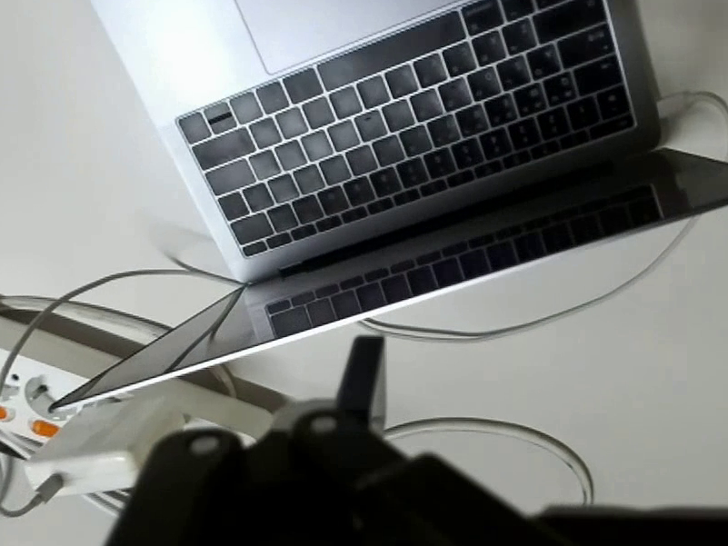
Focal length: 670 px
**How far away does the keyboard at pixel column 413, row 105 sit from the point where this was shot in centimeters? Tell me briefly.**
42.3 cm or so.

**How far back from the lens is point column 579, row 431 in centimeters? Tell me briefly.**
Roughly 50.5 cm from the viewpoint.

**Please report the distance between the lens and point column 194, row 38. [centimeters] Answer in a sentence.**
I'd say 43.5 cm.

**Distance of point column 194, row 38 relative to the keyboard at pixel column 413, row 105 in centimeters? Tell me briefly.**
roughly 14.3 cm

**In this image, which is closer: point column 513, row 87 or point column 147, row 317? Answer in a sentence.**
Point column 513, row 87 is in front.

**Distance between point column 513, row 87 and point column 579, row 431 please
[centimeters] Tell me briefly.**
~27.0 cm

**What's the range from the camera to point column 53, row 158 in centimeters? Tell me briefly.**
Depth: 48.8 cm.

**Depth of point column 563, row 199 from the viewer in centimeters? Tell me briefly.**
Close to 38.0 cm.

